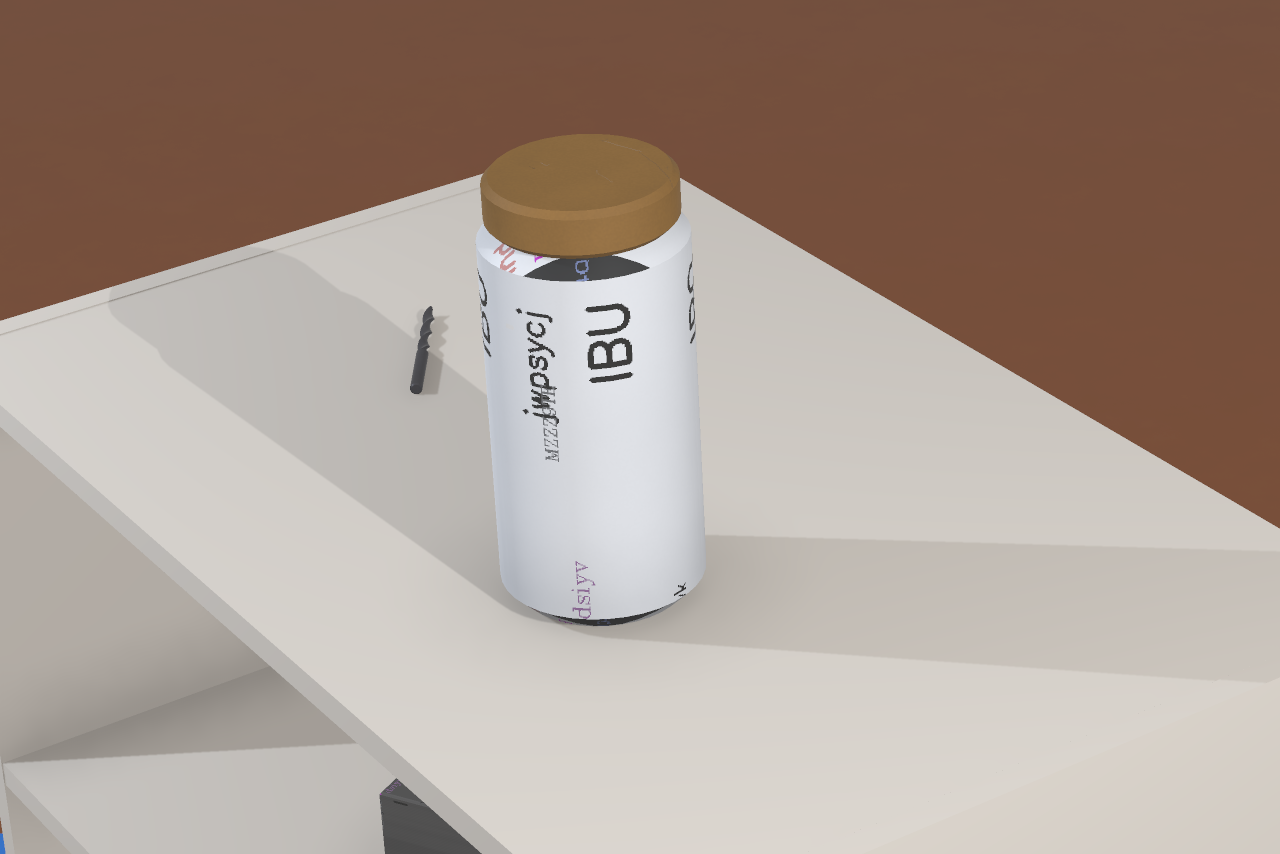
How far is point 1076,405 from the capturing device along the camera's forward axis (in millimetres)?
3612

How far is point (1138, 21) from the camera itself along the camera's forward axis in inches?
174.52

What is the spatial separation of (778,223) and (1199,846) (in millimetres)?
2897

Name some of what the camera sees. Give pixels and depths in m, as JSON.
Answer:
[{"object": "jar", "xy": [591, 378], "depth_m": 1.109}]

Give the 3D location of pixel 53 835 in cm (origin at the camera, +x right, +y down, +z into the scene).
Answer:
(-22.0, 15.3, 144.4)

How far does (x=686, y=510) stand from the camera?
114.6cm

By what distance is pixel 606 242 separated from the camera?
1.09 m

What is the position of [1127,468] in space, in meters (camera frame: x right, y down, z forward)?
(0.155, 0.013, 1.226)

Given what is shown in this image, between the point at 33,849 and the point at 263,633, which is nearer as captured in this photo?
the point at 263,633

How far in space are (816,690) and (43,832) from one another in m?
0.43

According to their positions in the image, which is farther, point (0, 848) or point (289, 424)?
point (0, 848)

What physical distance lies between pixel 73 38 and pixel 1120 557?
3499 mm

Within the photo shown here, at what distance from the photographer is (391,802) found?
4.330ft

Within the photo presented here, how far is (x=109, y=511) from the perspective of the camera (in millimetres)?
1242

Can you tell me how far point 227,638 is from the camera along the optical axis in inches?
57.24

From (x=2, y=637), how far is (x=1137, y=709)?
1.565ft

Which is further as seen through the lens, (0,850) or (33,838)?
(0,850)

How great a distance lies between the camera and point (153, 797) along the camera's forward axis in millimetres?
1393
